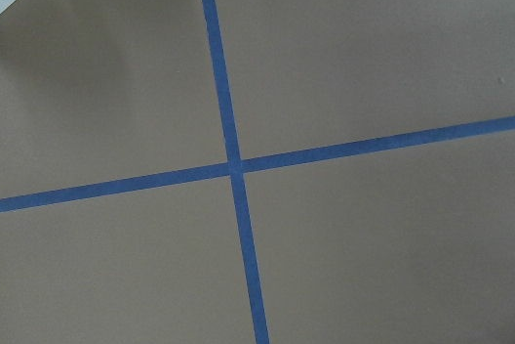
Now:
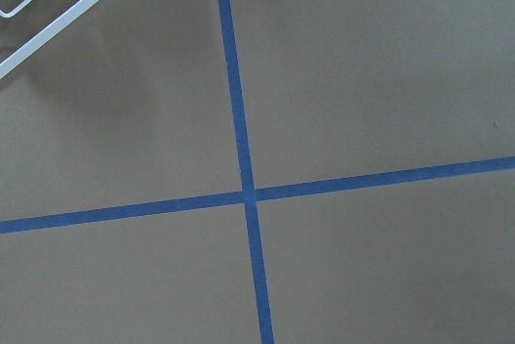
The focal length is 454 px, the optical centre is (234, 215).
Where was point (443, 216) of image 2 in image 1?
[445, 183]
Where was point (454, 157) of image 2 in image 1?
[456, 118]
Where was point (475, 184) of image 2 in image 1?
[479, 146]
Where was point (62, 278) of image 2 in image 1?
[38, 262]
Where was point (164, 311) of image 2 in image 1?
[148, 294]
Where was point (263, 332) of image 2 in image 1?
[255, 313]
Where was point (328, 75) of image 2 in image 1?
[317, 32]
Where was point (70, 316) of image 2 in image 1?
[49, 302]
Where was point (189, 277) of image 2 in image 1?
[174, 256]
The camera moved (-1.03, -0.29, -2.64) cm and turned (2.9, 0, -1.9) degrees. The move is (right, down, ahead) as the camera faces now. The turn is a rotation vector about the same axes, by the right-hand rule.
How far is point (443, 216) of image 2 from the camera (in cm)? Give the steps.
Match in image 1: (445, 183)
Lens distortion: small
With the camera's turn undone = (445, 183) rotated by (-2.9, 0, 1.9) degrees = (445, 213)
Parallax in y = 213 - 216 = -3 px, too small to triangulate
Estimated depth ≈ 36.5 cm
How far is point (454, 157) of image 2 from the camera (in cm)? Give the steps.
Match in image 1: (456, 118)
Lens distortion: small
With the camera's turn undone = (456, 118) rotated by (-2.9, 0, 1.9) degrees = (457, 149)
Parallax in y = 149 - 157 = -8 px, too small to triangulate
Estimated depth ≈ 36.8 cm
